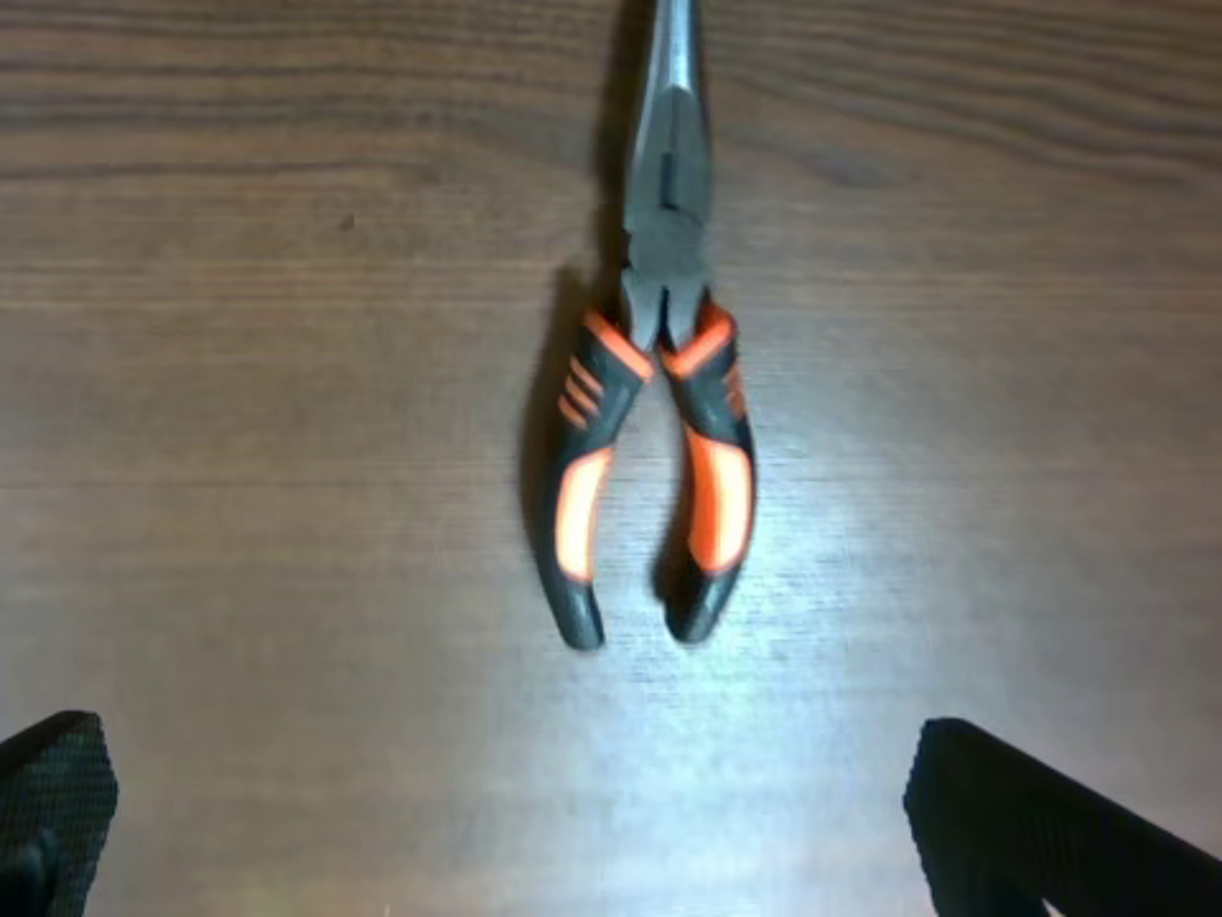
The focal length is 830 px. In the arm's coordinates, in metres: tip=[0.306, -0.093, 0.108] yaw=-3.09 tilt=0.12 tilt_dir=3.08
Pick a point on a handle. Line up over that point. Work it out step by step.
Handle: pixel (609, 368)
Where the gripper would land: (457, 394)
Gap right in the picture ≈ 0.034 m
Gap up in the picture ≈ 0.012 m
Picture right, in the arm's axes = (cos(yaw), sin(yaw)) = (cos(-3.09), sin(-3.09)) = (-0.999, -0.052)
Picture up, in the arm's axes = (-sin(yaw), cos(yaw)) = (0.052, -0.999)
Move = gap right × picture right + gap up × picture up = 0.034 × (-0.999, -0.052) + 0.012 × (0.052, -0.999) = (-0.033, -0.014) m
Target = tip + move = (0.306, -0.093) + (-0.033, -0.014) = (0.273, -0.107) m
Distance to move = √((-0.033)² + (-0.014)²) = 0.036 m
Lined up before moving (within 0.02 m)? 0.036 ≥ 0.02, so no
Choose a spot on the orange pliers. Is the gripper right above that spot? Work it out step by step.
Orange pliers: pixel (665, 319)
Where the gripper would land: (457, 394)
Gap right in the picture ≈ 0.046 m
Gap up in the picture ≈ 0.022 m
Picture right, in the arm's axes = (cos(yaw), sin(yaw)) = (cos(-3.09), sin(-3.09)) = (-0.999, -0.052)
Picture up, in the arm's axes = (-sin(yaw), cos(yaw)) = (0.052, -0.999)
Move = gap right × picture right + gap up × picture up = 0.046 × (-0.999, -0.052) + 0.022 × (0.052, -0.999) = (-0.045, -0.024) m
Target = tip + move = (0.306, -0.093) + (-0.045, -0.024) = (0.261, -0.117) m
Distance to move = √((-0.045)² + (-0.024)²) = 0.051 m
Lined up (within 0.02 m)? 0.051 ≥ 0.02, so no
